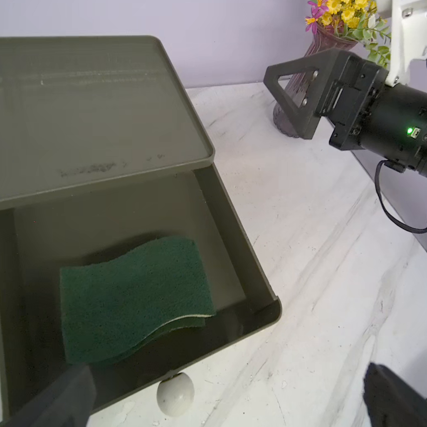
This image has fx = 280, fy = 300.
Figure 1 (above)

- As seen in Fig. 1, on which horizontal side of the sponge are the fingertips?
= right
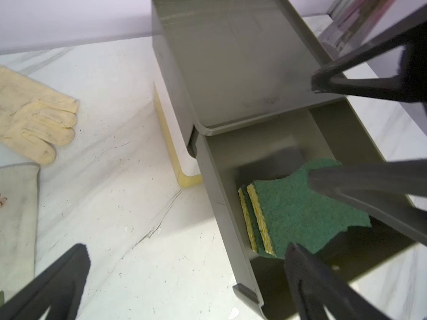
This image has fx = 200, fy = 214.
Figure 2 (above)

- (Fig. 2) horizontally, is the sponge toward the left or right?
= right
